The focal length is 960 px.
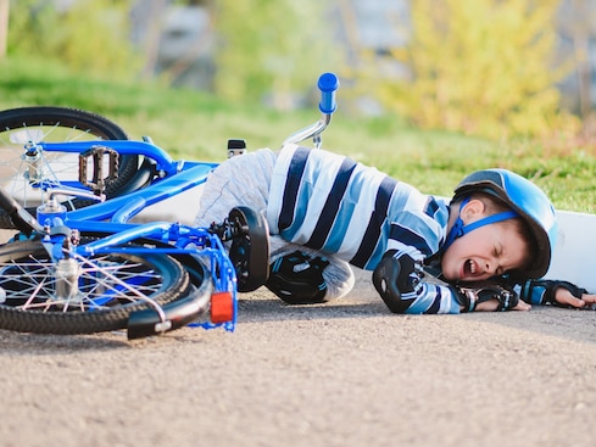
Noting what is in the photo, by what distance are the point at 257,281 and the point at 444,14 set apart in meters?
17.8

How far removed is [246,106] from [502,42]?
684 centimetres

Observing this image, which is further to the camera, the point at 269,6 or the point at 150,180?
the point at 269,6

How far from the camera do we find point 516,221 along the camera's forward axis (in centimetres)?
397

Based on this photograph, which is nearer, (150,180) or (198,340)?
(198,340)

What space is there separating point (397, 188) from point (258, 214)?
66cm

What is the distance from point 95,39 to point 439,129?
14342mm

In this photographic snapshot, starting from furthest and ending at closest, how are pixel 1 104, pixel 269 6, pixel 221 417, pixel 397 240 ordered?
1. pixel 269 6
2. pixel 1 104
3. pixel 397 240
4. pixel 221 417

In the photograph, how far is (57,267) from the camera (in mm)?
3345

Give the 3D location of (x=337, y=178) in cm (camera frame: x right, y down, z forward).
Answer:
(16, -19, 397)

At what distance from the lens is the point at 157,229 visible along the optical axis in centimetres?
377

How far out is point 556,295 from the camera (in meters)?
4.27

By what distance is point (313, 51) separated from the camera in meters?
31.0

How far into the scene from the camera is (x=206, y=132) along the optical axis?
986 cm

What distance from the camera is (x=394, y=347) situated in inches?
132

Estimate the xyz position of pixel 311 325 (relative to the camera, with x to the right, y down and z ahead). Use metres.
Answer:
(0.05, 0.39, 3.69)

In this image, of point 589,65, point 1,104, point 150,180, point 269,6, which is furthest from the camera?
point 589,65

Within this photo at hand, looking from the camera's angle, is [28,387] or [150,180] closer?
[28,387]

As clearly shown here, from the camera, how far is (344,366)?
3.09 m

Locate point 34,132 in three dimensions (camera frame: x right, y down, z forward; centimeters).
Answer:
(-118, -41, 431)

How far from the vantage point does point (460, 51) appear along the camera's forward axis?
60.5ft

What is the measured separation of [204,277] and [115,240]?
36 cm

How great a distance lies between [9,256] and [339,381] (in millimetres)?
1399
